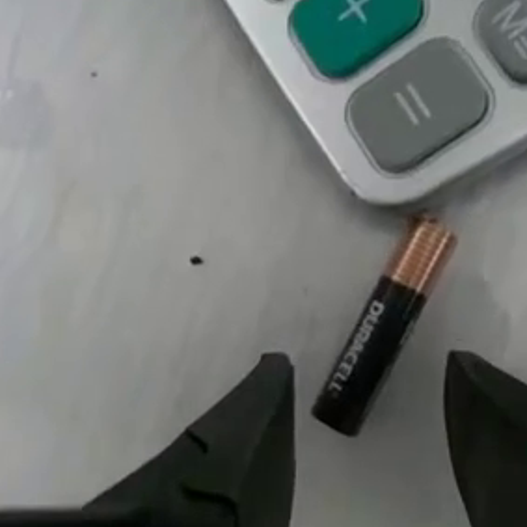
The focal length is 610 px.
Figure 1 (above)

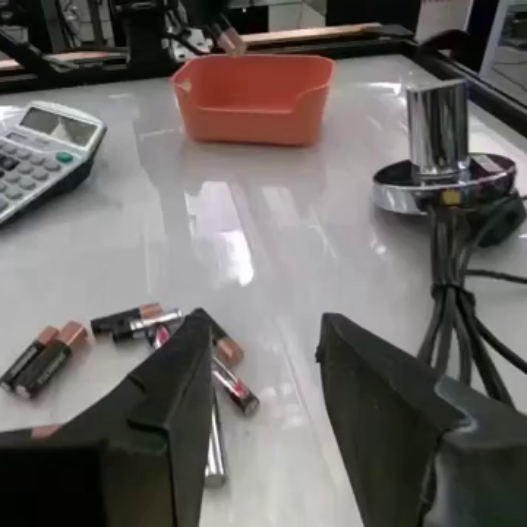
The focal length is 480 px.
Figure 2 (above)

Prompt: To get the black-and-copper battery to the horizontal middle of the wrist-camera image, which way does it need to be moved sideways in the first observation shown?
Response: left

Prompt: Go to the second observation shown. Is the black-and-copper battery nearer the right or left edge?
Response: left

